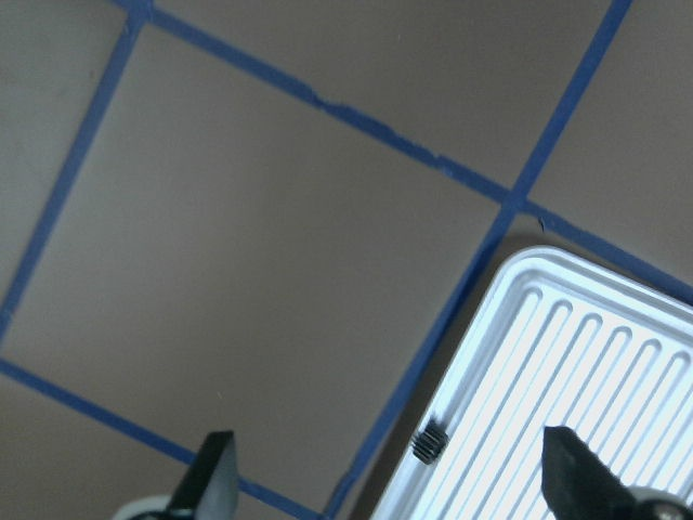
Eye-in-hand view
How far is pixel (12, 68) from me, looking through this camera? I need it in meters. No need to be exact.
about 0.29 meters
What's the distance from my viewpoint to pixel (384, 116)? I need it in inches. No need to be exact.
about 11 inches
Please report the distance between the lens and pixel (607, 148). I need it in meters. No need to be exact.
about 0.29 meters
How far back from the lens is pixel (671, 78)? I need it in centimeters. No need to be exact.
about 28 centimeters
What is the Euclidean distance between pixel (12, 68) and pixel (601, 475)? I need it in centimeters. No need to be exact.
about 35 centimeters
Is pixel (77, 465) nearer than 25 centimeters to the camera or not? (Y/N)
N
